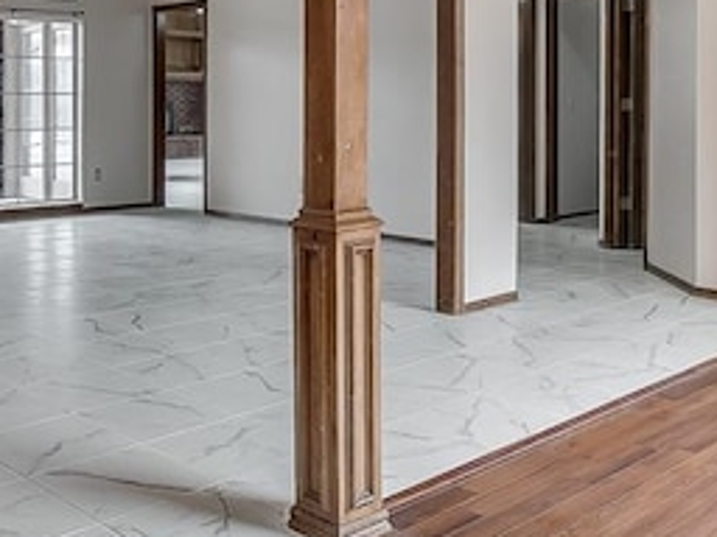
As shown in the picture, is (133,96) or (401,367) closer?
(401,367)

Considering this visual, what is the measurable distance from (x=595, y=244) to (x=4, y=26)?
18.9 ft

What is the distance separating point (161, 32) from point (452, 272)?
5874mm

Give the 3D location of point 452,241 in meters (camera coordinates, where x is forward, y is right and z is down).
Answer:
(5.18, 0.48, -0.16)

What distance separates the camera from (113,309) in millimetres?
5217

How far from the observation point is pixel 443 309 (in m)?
5.23

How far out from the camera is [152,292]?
5.72 metres

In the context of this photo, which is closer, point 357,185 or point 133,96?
point 357,185

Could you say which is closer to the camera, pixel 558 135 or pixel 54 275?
pixel 54 275

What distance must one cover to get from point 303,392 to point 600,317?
118 inches

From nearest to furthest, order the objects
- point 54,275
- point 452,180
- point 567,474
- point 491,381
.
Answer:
point 567,474
point 491,381
point 452,180
point 54,275

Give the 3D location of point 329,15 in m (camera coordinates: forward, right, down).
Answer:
(2.42, -0.08, -0.65)

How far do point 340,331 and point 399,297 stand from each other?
3.20m

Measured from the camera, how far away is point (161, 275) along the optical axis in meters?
6.28

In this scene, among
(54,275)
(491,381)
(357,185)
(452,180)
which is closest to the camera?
(357,185)

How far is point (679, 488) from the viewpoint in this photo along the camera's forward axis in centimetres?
301

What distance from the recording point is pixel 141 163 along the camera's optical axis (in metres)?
10.0

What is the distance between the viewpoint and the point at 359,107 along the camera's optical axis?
99.1 inches

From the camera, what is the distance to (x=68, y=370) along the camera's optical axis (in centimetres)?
403

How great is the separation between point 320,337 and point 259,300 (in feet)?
10.0

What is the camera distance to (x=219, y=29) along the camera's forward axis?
9178mm

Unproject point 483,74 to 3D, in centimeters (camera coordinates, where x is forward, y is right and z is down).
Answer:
(525, 67, -107)

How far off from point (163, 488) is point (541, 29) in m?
7.07
